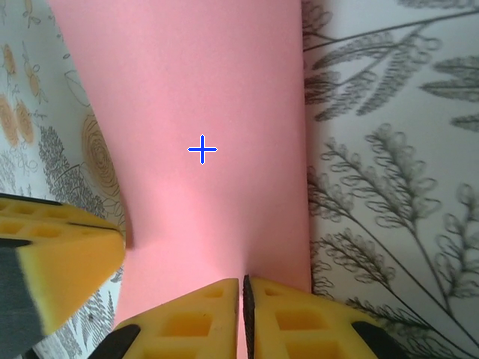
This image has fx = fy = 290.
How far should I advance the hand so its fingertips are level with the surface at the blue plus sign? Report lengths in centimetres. 1.3
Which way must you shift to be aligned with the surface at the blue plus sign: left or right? left
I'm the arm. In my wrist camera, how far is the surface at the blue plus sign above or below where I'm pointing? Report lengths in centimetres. up by 4.3
